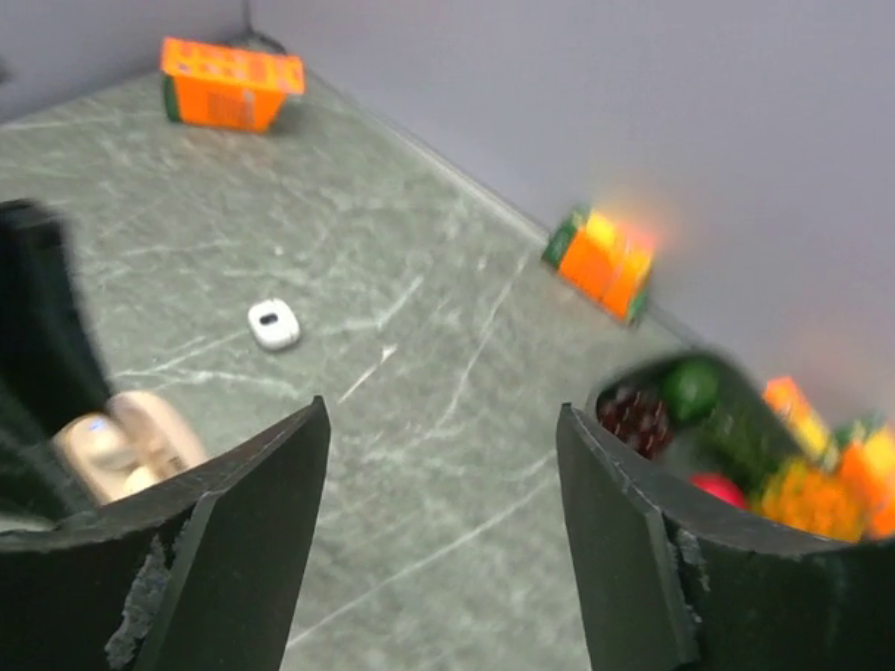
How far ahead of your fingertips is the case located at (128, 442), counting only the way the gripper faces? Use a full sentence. Projected onto the approach axis, the distance from the fingertips to the case located at (128, 442) comes to 3 cm.
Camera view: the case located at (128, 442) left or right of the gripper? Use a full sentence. The case located at (128, 442) lies to the gripper's left.
